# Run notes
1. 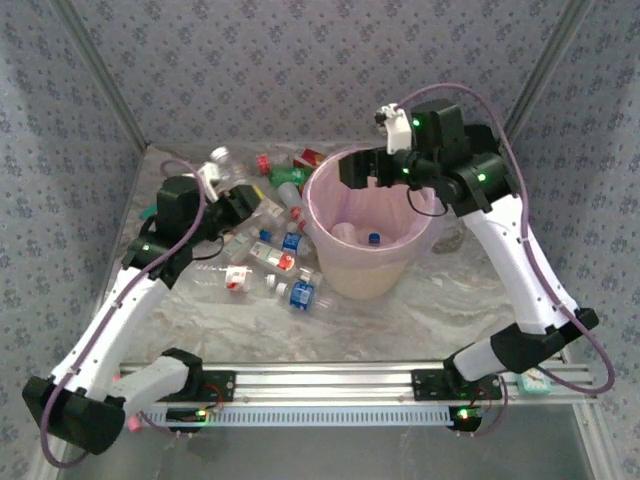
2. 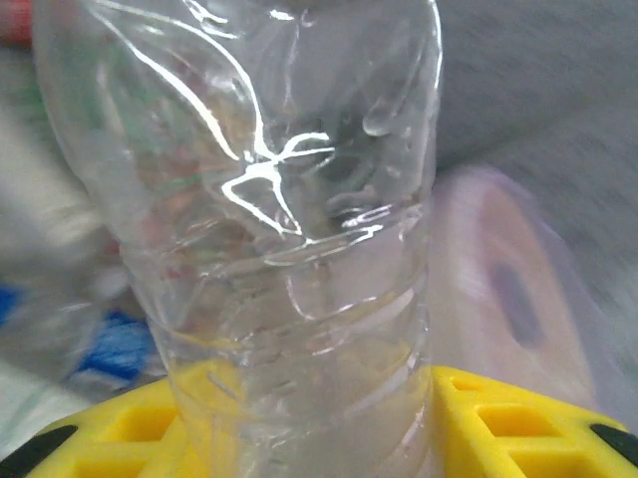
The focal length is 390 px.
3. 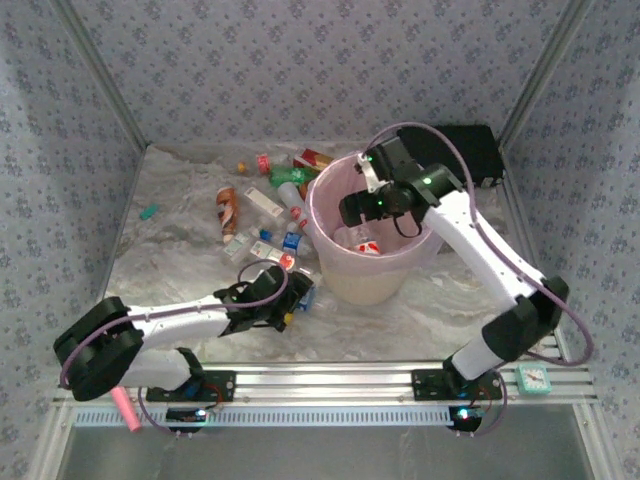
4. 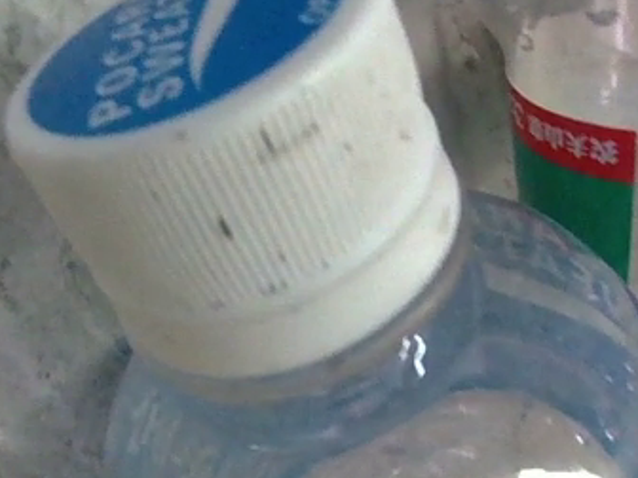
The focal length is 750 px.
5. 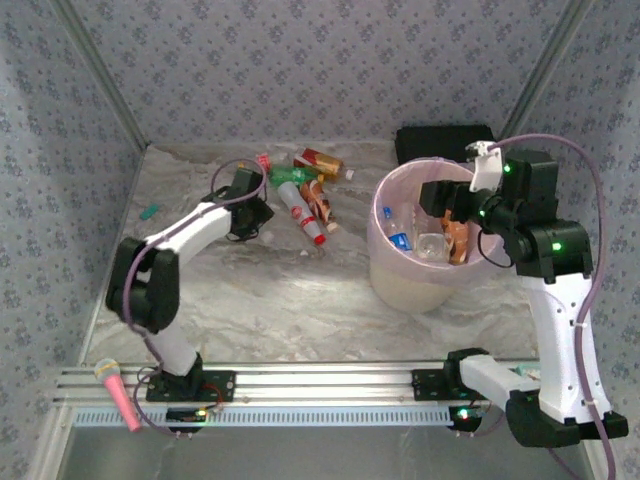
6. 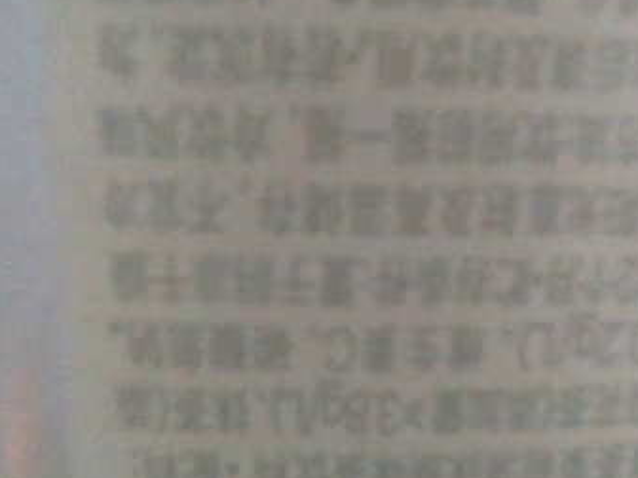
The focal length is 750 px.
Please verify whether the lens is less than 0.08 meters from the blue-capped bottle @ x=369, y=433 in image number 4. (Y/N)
Y
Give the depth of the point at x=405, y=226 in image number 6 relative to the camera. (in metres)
0.042
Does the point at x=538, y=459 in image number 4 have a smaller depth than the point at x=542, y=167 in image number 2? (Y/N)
Y
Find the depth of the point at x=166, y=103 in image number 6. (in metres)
0.040
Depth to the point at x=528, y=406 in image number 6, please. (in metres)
0.044
